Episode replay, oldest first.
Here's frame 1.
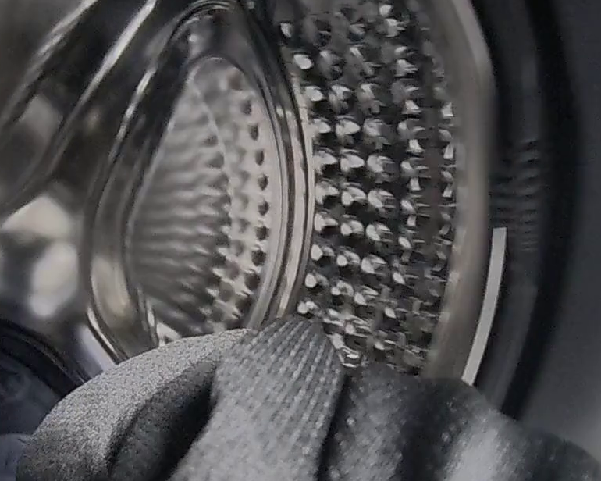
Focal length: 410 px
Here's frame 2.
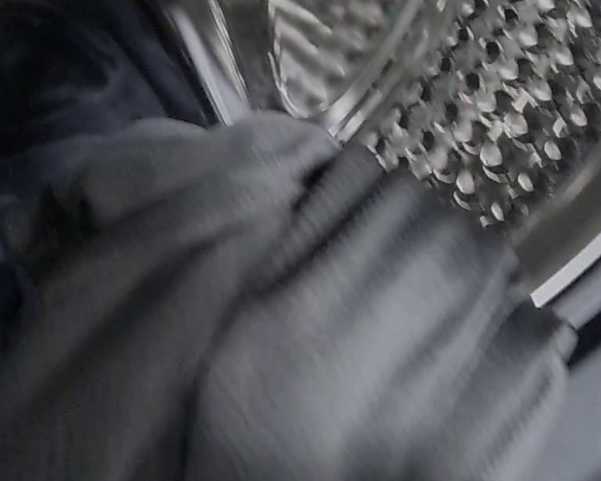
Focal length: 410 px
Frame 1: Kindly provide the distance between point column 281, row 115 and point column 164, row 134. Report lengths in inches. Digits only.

5.0

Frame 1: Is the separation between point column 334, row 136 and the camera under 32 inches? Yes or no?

yes

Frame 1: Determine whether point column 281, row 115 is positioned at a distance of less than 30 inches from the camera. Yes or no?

yes

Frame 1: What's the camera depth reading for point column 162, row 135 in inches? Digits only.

11.0

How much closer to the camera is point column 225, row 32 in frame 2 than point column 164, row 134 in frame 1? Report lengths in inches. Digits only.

1.7

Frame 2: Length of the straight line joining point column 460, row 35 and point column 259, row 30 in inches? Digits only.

6.3

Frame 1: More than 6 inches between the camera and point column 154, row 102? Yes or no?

yes

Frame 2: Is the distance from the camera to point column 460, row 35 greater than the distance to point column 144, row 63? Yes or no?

yes

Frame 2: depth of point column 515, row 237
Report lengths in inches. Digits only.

11.8

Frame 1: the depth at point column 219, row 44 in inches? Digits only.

12.1

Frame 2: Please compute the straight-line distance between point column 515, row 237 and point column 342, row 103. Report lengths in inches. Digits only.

6.7

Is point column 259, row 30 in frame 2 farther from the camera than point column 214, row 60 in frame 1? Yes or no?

no

